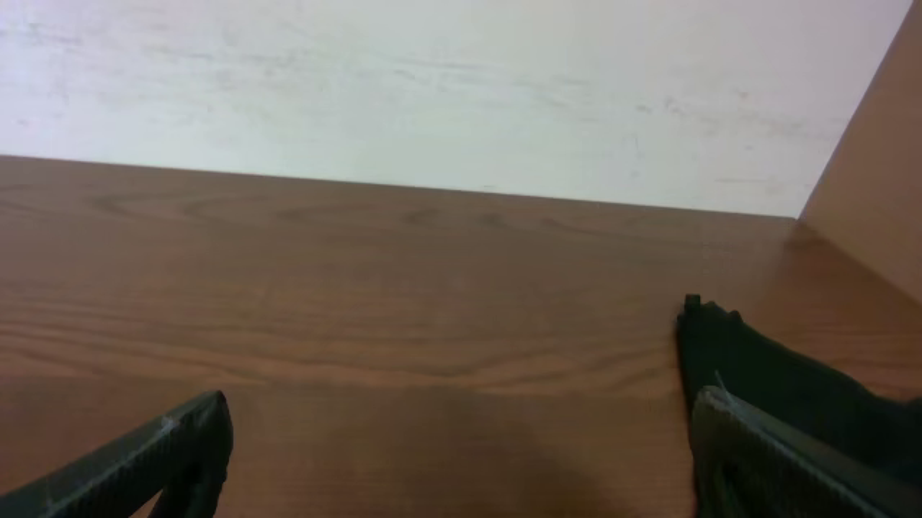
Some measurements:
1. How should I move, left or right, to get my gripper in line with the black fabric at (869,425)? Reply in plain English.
To bring the tool in line with the black fabric at (869,425), nudge it right.
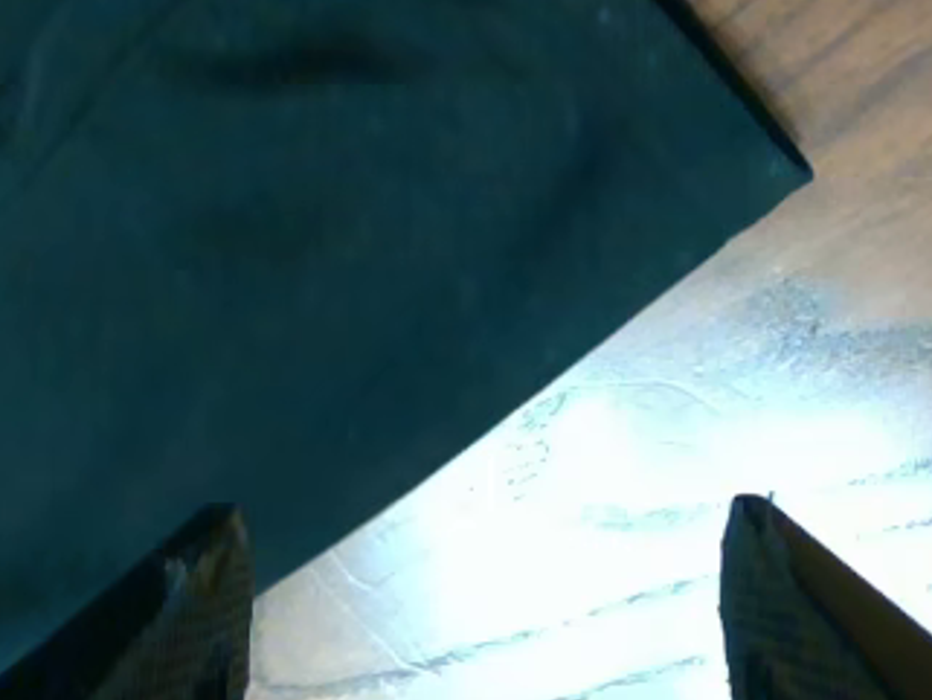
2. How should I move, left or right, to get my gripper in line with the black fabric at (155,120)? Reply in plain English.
To bring the tool in line with the black fabric at (155,120), nudge it left.
